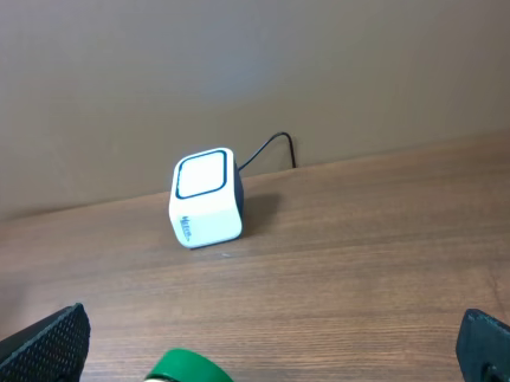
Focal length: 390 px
In the plane normal to the approach direction, the tool must move to align with the green cap by 6 cm left and 14 cm down.
The fingertips would come level with the green cap after a forward move of 10 cm.
